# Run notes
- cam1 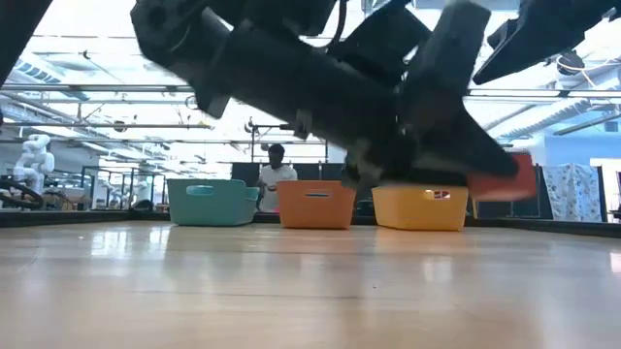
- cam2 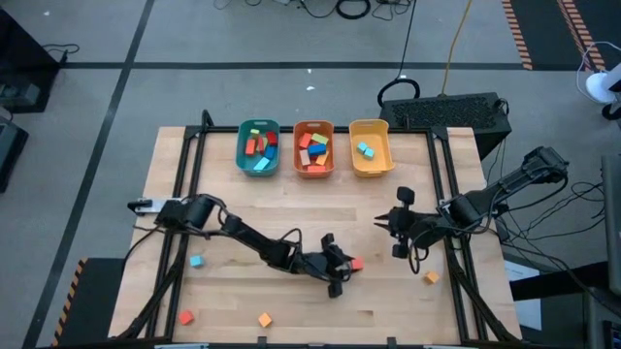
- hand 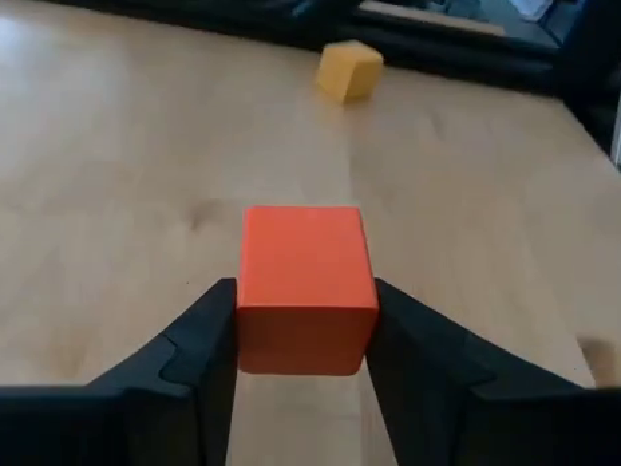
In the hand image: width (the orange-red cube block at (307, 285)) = 29 mm
